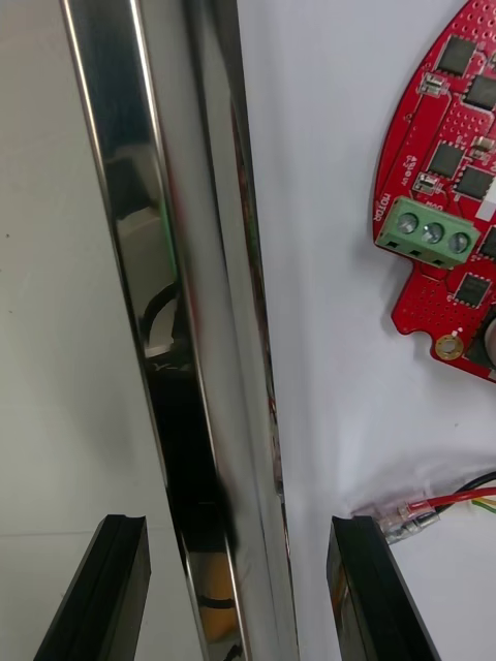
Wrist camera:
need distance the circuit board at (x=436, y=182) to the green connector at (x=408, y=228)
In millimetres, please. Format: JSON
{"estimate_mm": 17}
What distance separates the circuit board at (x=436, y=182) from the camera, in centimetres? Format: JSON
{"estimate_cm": 9}
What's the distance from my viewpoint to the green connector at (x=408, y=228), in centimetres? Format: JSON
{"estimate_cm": 8}
